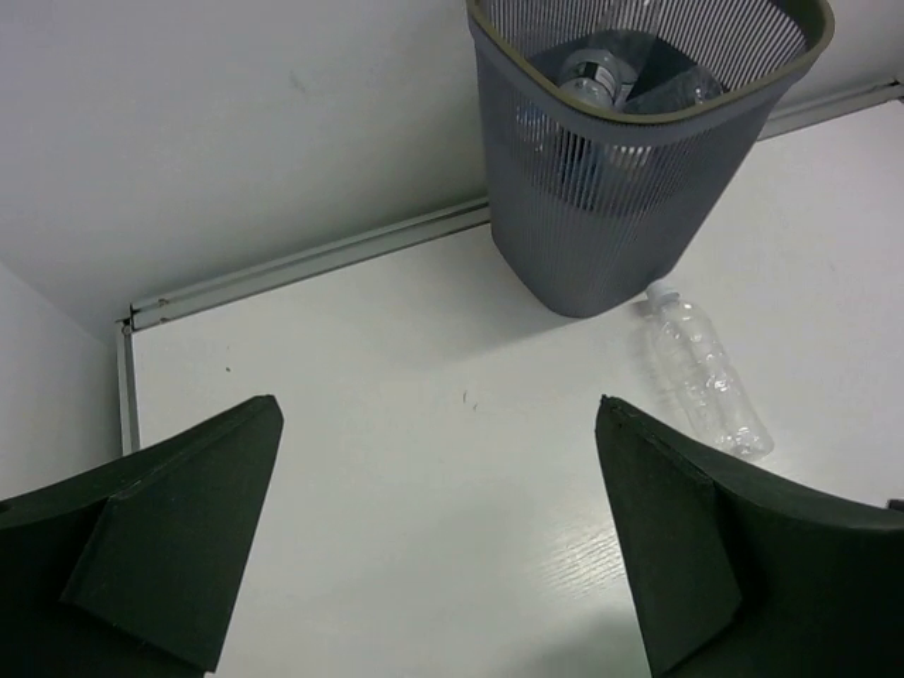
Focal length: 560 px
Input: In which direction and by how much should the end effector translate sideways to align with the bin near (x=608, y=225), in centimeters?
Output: 14.1 centimeters to the right
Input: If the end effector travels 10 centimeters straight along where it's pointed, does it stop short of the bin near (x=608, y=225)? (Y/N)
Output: Y
